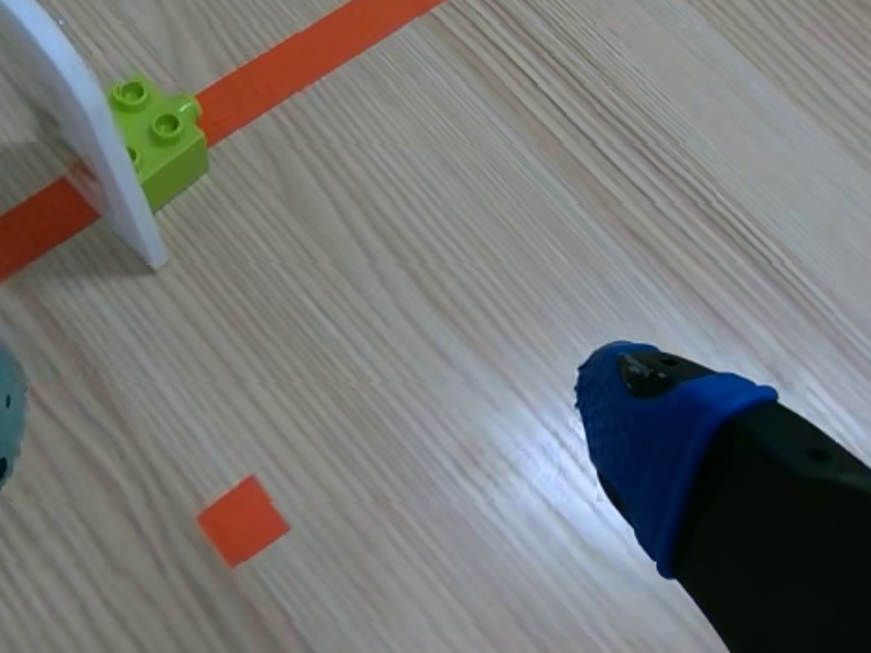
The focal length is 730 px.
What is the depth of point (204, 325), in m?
0.23
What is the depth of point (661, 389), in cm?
9.7
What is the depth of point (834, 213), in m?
0.25
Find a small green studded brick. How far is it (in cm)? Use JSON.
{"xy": [157, 124], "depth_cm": 22.1}
